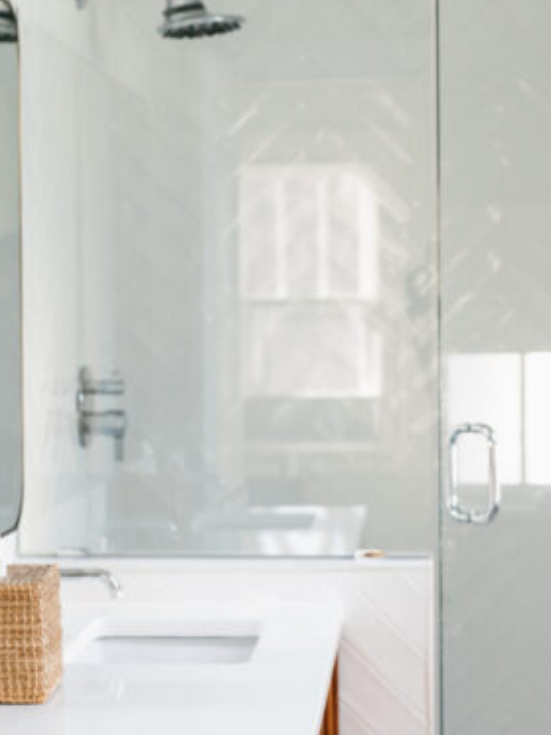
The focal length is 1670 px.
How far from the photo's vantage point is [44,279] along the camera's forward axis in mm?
2905

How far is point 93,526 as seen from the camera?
2.98m

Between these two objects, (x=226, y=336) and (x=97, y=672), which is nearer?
(x=97, y=672)

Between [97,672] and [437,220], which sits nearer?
[97,672]

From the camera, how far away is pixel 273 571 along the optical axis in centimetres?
281

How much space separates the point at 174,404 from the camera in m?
2.99

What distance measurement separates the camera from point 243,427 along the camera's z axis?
2995 mm

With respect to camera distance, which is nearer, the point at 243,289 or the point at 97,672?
the point at 97,672

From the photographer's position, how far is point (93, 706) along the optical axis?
2124mm

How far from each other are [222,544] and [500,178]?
2.67ft

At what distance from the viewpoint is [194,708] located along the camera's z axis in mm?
2093

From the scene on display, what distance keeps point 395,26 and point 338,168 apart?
27 centimetres

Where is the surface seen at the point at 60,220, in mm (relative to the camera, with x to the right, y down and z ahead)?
(-380, -260, 2948)

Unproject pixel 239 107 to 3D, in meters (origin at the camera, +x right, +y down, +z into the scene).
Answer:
(-0.06, -0.46, 2.98)

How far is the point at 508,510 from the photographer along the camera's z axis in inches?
118

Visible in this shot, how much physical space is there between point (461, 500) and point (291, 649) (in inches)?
23.5

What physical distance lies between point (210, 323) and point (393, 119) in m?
0.48

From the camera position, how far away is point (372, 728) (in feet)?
8.99

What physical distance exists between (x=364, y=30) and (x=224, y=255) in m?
0.47

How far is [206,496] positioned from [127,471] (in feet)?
0.49

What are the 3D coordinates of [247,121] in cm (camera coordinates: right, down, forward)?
(-5, -44, 298)
